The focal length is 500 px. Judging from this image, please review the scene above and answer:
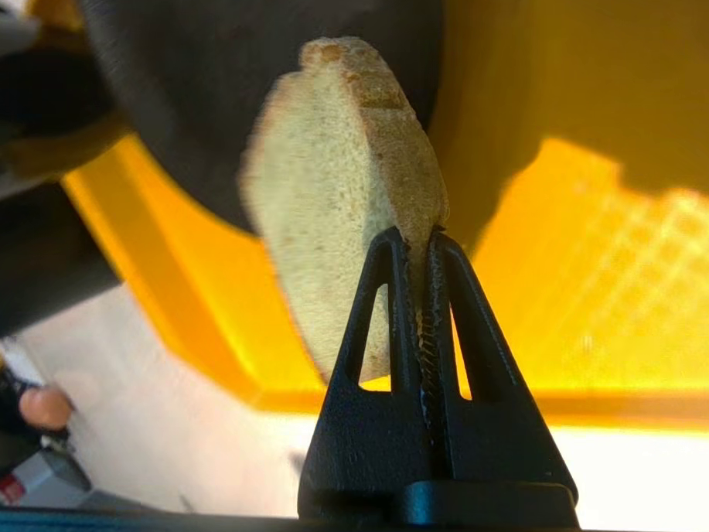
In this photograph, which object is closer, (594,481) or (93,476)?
(594,481)

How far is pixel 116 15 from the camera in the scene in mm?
238

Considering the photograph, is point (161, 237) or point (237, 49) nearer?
point (237, 49)

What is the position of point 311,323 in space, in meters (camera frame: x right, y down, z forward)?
(-0.016, 0.022, 0.191)

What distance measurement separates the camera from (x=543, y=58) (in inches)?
6.36

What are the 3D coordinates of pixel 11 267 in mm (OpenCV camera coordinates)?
(-232, 1, 340)

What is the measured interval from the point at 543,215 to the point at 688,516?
0.156 m

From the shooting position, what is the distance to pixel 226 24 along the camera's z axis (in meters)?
0.211

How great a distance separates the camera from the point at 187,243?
0.348 metres

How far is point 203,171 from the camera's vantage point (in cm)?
26.3

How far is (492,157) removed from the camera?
0.187 m

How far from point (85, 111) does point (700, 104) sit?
282mm

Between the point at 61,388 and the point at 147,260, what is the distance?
1.566 feet

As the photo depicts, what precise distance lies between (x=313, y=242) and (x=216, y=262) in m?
0.184

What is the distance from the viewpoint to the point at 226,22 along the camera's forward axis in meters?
0.211

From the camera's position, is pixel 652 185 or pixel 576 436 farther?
pixel 576 436

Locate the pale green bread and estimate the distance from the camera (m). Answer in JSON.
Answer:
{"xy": [340, 191], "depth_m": 0.144}

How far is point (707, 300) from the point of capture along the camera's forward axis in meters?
0.169
